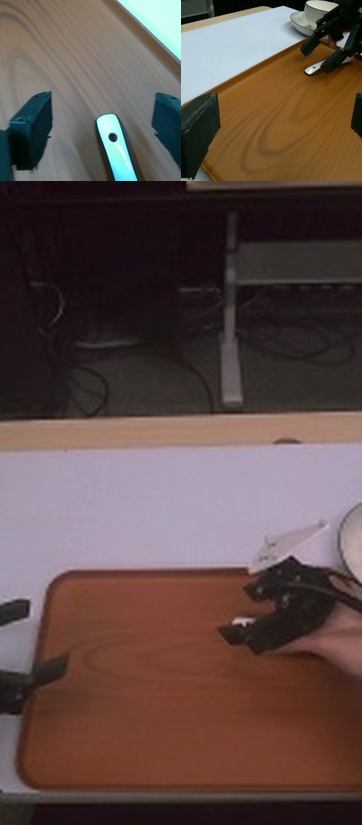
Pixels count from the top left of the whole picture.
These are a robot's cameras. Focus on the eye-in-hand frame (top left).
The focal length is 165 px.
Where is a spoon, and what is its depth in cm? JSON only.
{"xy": [115, 145], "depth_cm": 11.0}
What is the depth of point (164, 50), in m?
0.141
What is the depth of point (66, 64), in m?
0.156
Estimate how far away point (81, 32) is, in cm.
17.2
